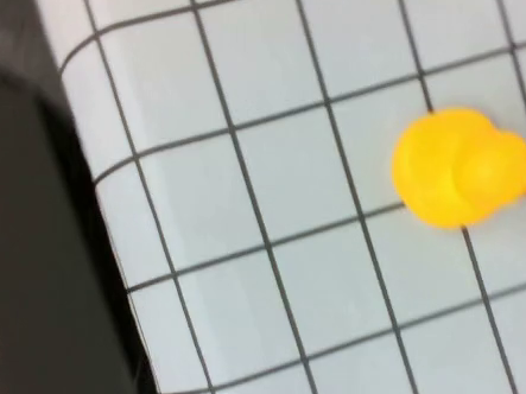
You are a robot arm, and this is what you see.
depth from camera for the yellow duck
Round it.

approximately 11 in

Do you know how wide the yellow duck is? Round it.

approximately 2 in

